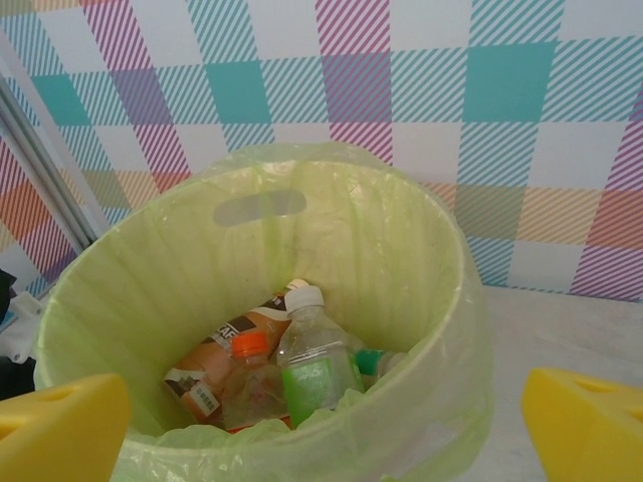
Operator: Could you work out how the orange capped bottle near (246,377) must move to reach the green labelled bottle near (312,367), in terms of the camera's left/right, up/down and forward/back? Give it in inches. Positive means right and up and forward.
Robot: 2.2, 0.8, -1.4
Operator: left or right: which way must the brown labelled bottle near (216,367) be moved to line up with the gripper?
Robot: right
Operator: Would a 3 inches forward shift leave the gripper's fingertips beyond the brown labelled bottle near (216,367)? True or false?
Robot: false
